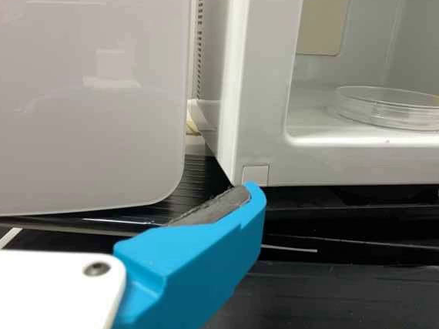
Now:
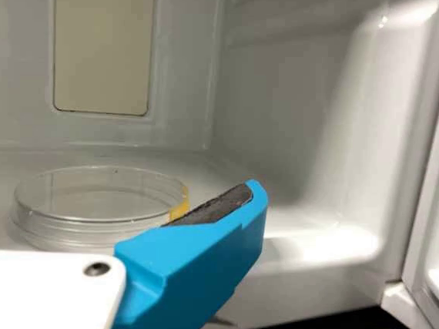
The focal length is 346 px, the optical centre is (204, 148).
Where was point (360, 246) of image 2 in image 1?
out of view
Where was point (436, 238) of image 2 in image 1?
out of view
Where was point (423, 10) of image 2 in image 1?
out of view
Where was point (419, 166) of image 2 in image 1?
out of view
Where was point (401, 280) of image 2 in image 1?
out of view
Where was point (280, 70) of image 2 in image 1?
out of view
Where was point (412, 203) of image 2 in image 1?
out of view
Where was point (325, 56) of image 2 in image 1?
out of view
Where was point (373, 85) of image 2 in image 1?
out of view
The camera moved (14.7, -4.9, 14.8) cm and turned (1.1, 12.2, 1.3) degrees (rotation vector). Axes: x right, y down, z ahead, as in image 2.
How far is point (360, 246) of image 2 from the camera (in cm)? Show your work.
Same point in image 1: out of view, so can't triangulate
Estimated depth ≈ 18.2 cm
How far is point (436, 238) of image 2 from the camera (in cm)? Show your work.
Same point in image 1: out of view, so can't triangulate
Estimated depth ≈ 16.7 cm
